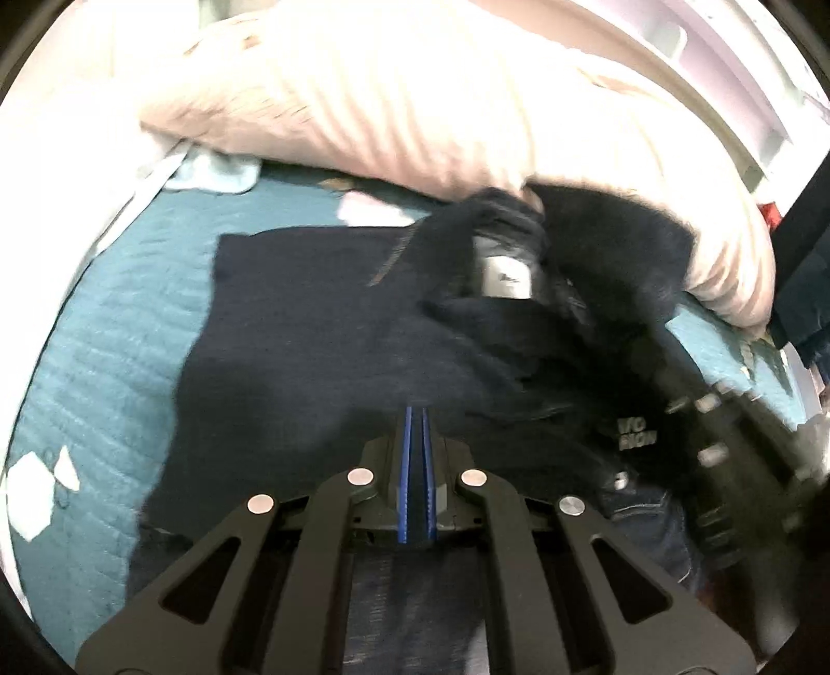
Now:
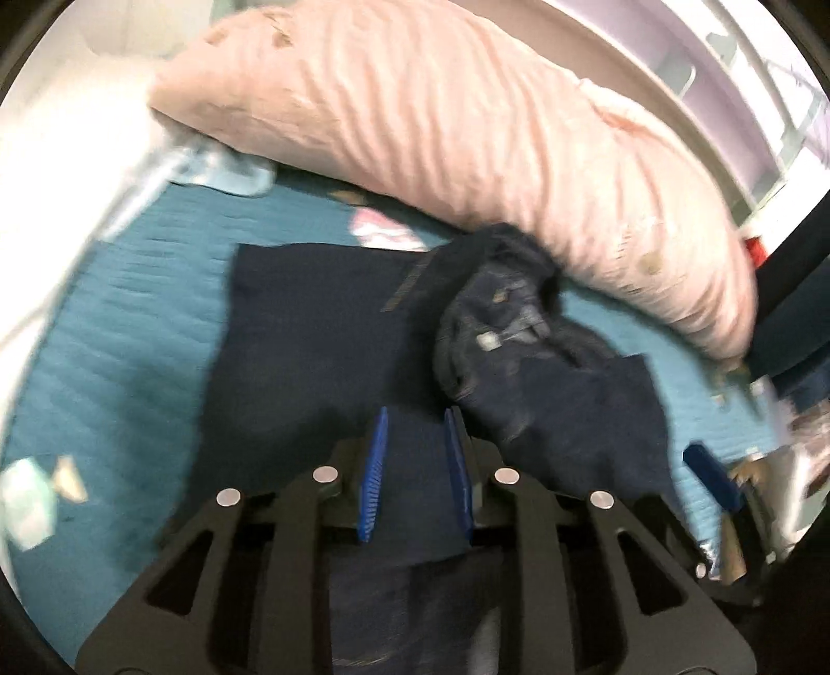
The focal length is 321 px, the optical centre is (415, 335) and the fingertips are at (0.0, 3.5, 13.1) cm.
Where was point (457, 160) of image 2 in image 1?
[435, 132]
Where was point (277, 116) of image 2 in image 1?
[253, 112]
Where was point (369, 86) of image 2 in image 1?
[338, 71]
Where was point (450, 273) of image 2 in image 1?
[436, 245]
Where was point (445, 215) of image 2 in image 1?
[432, 189]
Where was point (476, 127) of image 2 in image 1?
[453, 99]
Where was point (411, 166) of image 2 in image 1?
[389, 144]
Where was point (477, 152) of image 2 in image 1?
[455, 122]
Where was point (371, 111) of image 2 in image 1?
[342, 94]
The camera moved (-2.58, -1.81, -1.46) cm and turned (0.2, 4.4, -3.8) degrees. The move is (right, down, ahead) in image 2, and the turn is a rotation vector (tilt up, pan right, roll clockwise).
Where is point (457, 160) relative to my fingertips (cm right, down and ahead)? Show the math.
Same point in image 1: (435, 132)
Lens distortion: large, but it mostly cancels out here
Corrected for the turn = (435, 132) rotated by (-0.2, -4.4, 3.8) degrees = (424, 135)
Disparity in x = 424 - 457 = -33 px
Pixels from centre = 424 - 415 = 9 px
Depth = (focal length × move right - pixels from centre × move ahead) / disparity = (321 × (-2.58) - 9 × (-1.46)) / (-33) = (-828.18 - (-13.14)) / (-33) = -815.04 / (-33) = 24.7 cm
Right of the camera ≈ 3.6 cm
Down from the camera ≈ -15.1 cm
Offset = (right, down, depth) - fingertips = (3.6, -15.1, 24.7) - (0.0, 3.5, 13.1) = (3.6, -18.6, 11.6) cm
Between the fingers? no
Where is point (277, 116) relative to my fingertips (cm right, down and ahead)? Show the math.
Same point in image 1: (253, 112)
Lens distortion: too large to triangulate
Estimated depth ≈ 21.1 cm
Right of the camera ≈ -12.1 cm
Down from the camera ≈ -19.0 cm
Offset = (right, down, depth) - fingertips = (-12.1, -19.0, 21.1) - (0.0, 3.5, 13.1) = (-12.1, -22.5, 8.0) cm
Between the fingers? no
